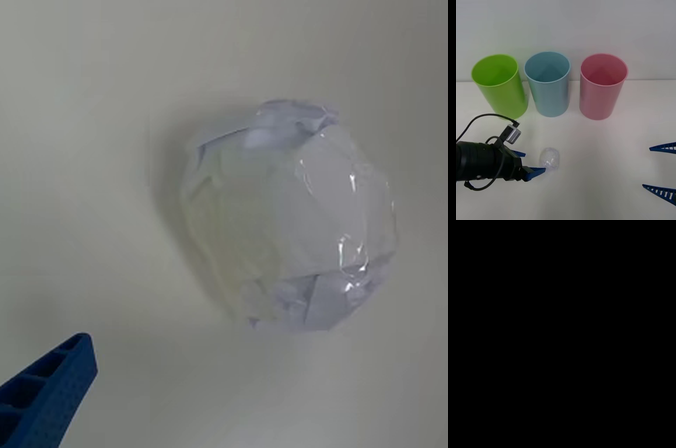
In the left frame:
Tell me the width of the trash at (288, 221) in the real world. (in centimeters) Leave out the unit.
6.6
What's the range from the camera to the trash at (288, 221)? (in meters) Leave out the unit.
0.162
